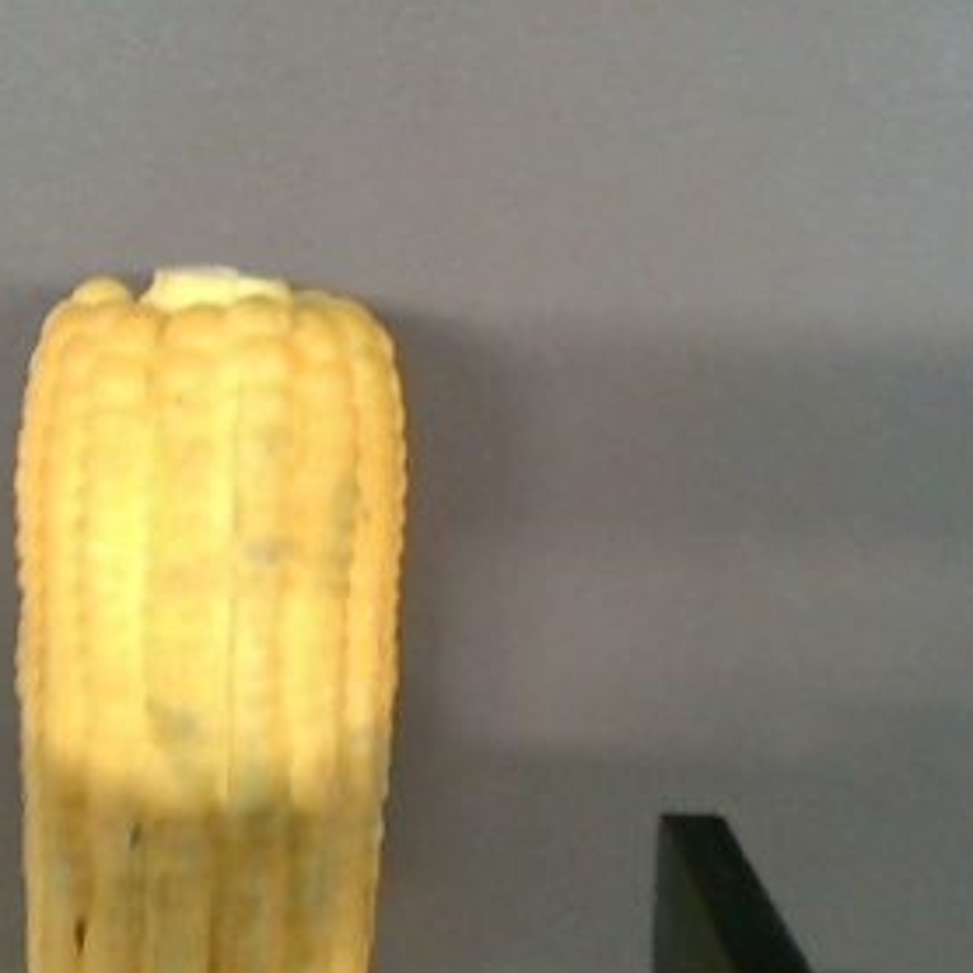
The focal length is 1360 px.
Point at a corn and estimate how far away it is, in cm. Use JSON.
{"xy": [215, 418], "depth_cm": 16.3}
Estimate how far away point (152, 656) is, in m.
0.17
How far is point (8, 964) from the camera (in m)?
0.22
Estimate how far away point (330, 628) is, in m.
0.17
